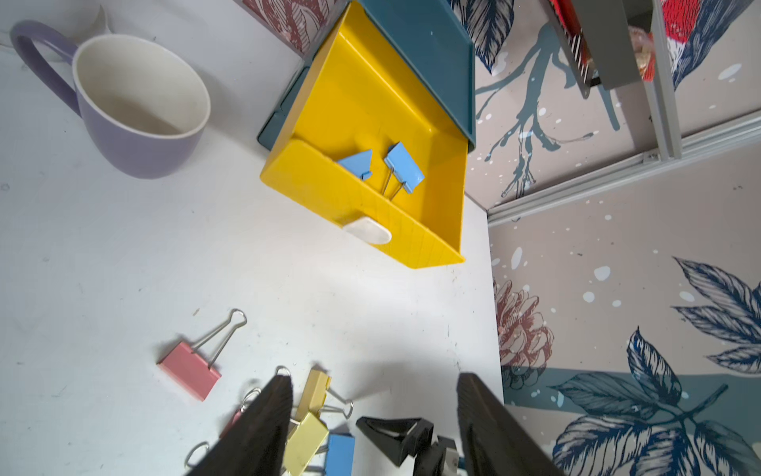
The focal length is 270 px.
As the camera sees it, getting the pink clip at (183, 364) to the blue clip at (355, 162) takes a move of 16.1 centimetres right, 17.7 centimetres up and 0.2 centimetres forward.
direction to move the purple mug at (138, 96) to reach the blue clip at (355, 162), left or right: right
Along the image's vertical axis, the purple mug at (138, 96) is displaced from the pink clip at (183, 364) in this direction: up.
